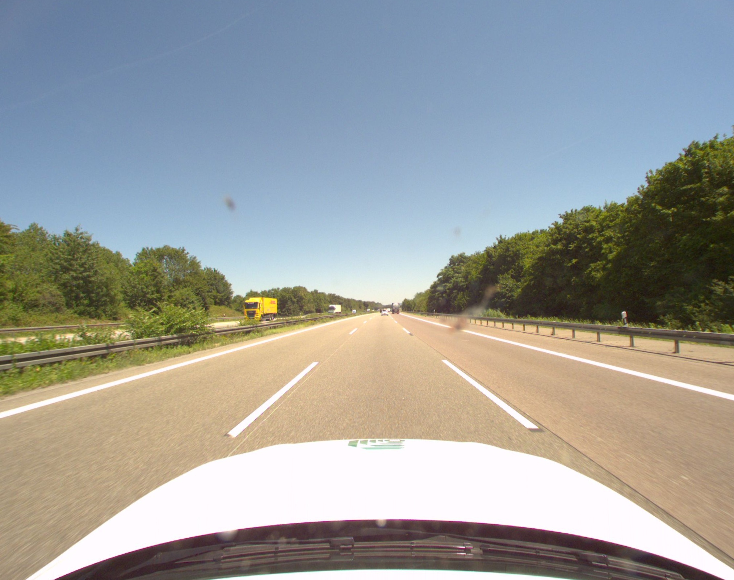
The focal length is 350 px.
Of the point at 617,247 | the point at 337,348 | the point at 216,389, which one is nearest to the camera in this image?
the point at 216,389

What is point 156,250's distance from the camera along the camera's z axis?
61.4 metres

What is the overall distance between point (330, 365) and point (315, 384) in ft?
8.26

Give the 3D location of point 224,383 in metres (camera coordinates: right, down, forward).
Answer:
(-3.02, 1.96, 7.43)

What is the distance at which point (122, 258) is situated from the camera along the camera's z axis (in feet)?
159

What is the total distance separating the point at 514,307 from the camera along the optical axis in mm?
47884

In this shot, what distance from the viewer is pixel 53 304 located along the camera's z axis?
34.5 m

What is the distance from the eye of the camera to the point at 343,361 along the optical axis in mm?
10366

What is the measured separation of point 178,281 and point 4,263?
37.1 meters

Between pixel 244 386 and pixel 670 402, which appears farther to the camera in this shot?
pixel 244 386

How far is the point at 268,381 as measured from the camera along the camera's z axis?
7567mm

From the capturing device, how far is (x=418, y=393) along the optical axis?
6.29 metres

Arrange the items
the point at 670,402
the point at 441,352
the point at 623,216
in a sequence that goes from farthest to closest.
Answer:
the point at 623,216, the point at 441,352, the point at 670,402

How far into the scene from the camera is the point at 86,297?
38.1 metres

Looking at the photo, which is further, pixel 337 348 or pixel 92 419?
pixel 337 348

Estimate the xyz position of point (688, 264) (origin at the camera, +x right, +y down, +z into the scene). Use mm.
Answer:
(19144, -1479, 20696)

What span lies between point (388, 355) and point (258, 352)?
502cm

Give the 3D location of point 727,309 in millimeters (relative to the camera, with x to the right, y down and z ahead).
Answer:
(17405, 961, 16666)

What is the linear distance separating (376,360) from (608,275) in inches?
924

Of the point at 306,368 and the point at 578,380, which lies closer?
the point at 578,380

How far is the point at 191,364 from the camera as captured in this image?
10.3m

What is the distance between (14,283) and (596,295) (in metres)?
52.8

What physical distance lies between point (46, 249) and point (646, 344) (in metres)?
56.1
